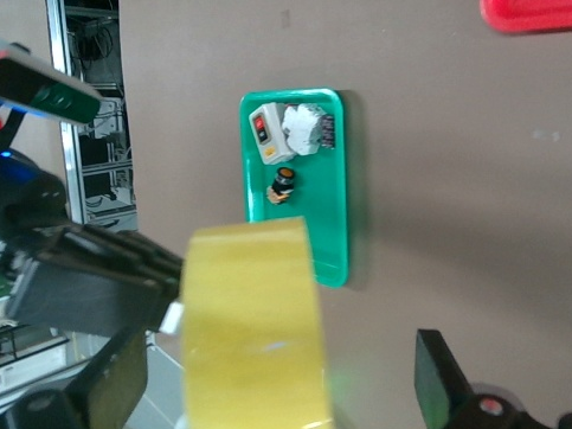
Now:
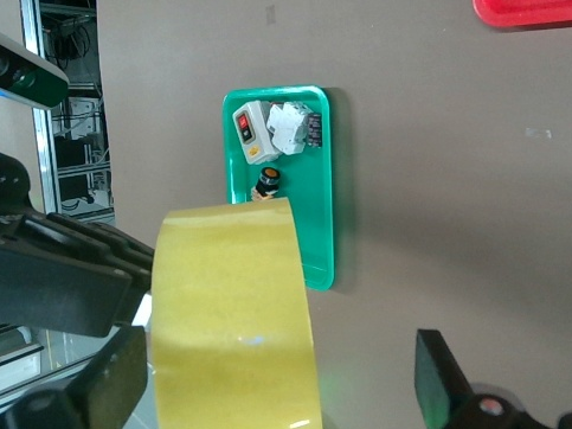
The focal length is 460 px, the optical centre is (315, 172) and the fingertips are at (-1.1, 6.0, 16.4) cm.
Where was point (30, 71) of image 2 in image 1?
[68, 94]
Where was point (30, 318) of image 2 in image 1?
[73, 324]
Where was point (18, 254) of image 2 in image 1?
[62, 267]
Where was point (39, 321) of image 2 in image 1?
[81, 327]
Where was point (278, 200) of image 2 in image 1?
[294, 219]
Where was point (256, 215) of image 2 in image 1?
[274, 234]
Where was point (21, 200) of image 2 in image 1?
[60, 213]
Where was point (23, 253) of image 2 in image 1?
[66, 266]
